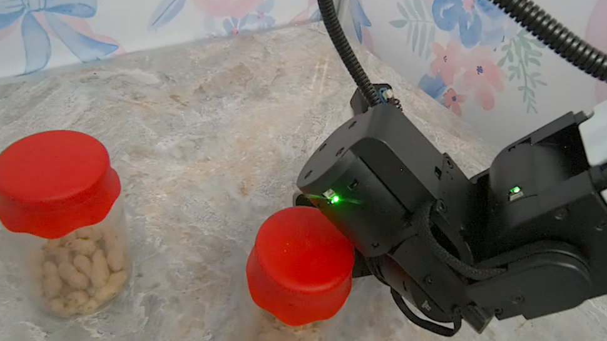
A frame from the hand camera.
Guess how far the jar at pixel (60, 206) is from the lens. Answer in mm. It's roughly 255 millimetres from the lens.
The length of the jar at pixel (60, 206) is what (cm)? 13.4 centimetres, roughly.
